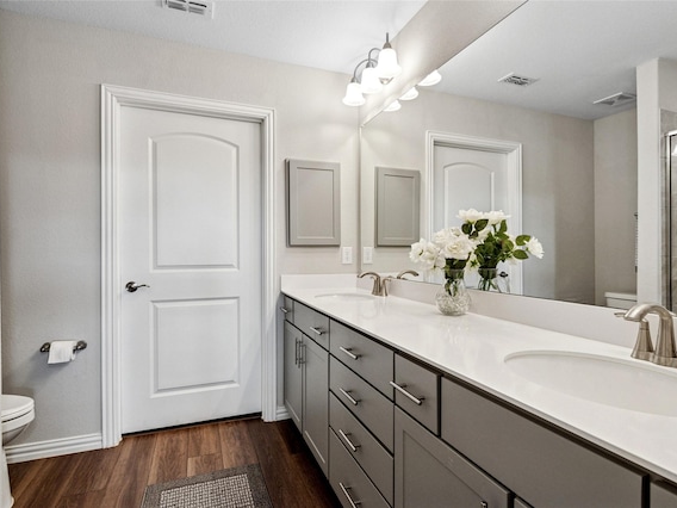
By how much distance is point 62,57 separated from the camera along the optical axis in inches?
82.6

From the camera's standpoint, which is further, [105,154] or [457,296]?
[105,154]

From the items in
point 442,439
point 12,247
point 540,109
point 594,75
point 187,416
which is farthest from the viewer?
point 187,416

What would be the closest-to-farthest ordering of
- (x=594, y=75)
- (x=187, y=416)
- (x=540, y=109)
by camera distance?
(x=594, y=75), (x=540, y=109), (x=187, y=416)

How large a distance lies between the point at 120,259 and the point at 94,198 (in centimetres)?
36

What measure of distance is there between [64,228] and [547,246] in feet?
7.67

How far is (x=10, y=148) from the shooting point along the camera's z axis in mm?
2003

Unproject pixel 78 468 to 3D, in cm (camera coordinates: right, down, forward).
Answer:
(-131, 108, 196)

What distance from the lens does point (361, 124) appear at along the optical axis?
2.68 metres

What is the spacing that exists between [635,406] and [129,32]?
2.82 meters

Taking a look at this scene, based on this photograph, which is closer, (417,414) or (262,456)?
(417,414)

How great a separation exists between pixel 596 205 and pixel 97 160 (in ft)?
7.81

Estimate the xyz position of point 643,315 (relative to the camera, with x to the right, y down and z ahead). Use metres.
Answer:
(0.71, 0.14, 0.88)

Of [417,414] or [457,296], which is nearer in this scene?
[417,414]

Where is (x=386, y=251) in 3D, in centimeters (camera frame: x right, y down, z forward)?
(30, -2, 238)

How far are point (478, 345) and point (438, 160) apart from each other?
1124mm

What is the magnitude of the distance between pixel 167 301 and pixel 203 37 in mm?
1577

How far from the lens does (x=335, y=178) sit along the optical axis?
262 cm

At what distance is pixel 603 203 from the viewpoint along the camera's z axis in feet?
3.82

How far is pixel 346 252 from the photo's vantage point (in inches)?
105

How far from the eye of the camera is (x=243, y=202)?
2.50 metres

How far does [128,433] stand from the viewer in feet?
7.49

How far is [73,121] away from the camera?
83.3 inches
